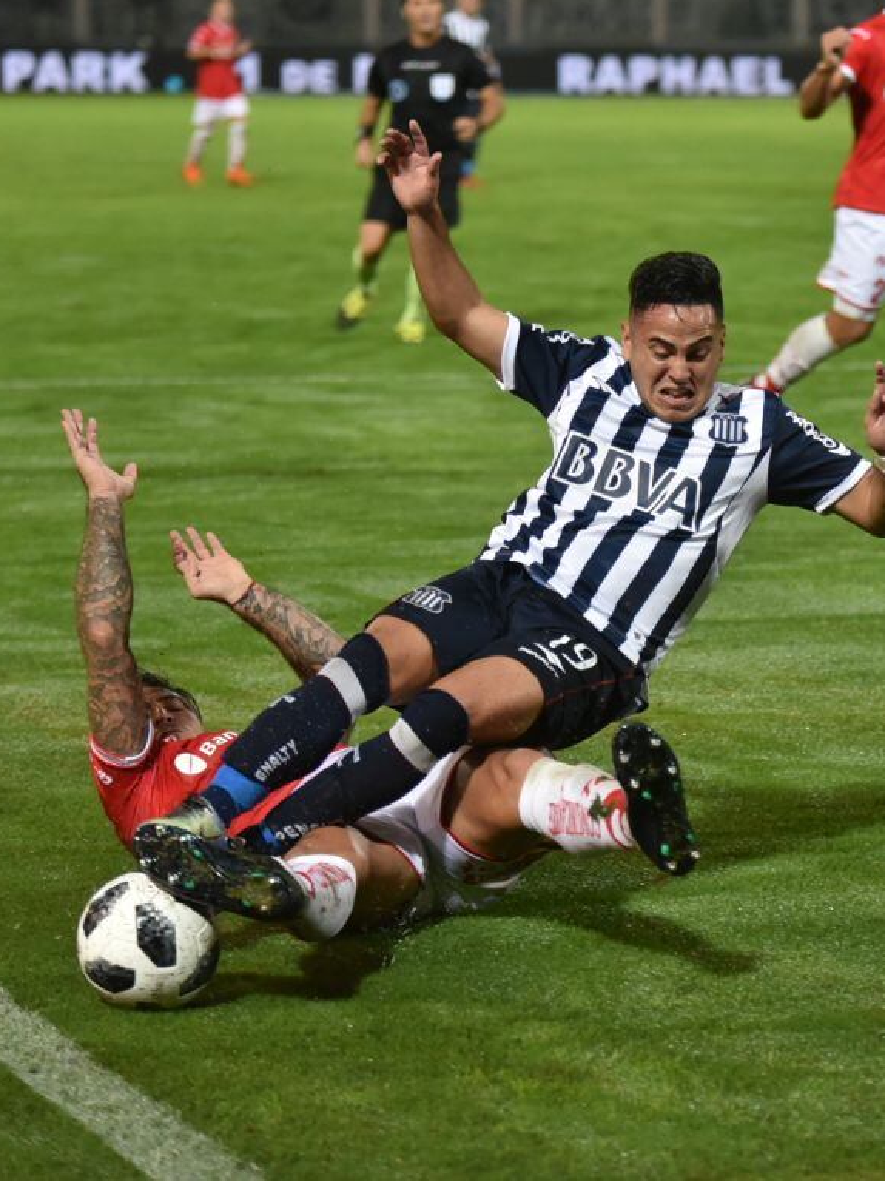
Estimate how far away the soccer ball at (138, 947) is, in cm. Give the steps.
Endpoints: (75, 940), (218, 940)
Actual size ≈ 29.3 cm
Apparent size = 218 - 75 = 143 px
Focal length ≈ 2600 px
Depth = focal length · actual size / apparent size = 2600 · 29.3 / 143 = 532.7 cm
